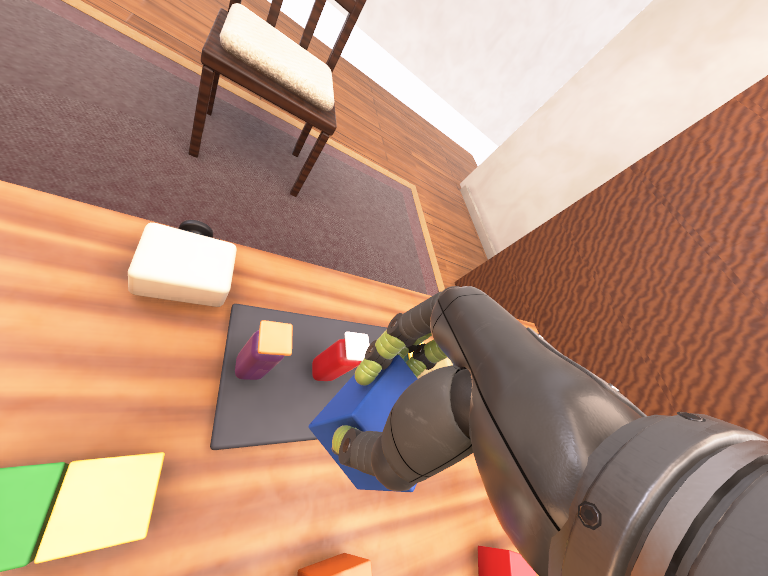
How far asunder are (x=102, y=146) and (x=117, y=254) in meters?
1.257

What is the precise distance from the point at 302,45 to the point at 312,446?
1792mm

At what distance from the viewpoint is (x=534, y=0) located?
4.411m

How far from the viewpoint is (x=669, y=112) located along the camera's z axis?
2.044 m

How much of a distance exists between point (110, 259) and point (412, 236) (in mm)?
2014

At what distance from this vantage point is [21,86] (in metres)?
1.072

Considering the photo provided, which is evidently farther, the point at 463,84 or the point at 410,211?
the point at 463,84

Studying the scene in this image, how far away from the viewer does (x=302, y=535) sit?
319mm

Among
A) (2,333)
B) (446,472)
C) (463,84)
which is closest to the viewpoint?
(2,333)

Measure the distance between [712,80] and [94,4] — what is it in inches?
148.74

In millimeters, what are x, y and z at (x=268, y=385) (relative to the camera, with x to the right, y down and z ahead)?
(-149, 126, 365)

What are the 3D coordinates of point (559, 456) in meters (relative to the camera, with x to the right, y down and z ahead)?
(0.038, 0.036, 0.061)

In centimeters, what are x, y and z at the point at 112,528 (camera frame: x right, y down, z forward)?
(-20.1, 17.8, 20.8)

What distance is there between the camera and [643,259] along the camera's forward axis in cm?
138.1

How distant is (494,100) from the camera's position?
563.9 centimetres

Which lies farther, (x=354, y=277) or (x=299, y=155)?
(x=299, y=155)

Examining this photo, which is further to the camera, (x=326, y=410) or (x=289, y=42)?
(x=289, y=42)

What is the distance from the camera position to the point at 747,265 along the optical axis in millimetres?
1119

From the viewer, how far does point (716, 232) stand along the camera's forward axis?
1.205m

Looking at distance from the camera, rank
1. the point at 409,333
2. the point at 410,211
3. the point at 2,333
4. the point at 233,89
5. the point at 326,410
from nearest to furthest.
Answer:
the point at 409,333 < the point at 326,410 < the point at 2,333 < the point at 233,89 < the point at 410,211

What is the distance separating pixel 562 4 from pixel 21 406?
276.98 inches

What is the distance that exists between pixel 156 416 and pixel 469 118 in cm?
698.5

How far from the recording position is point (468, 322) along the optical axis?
0.109 m
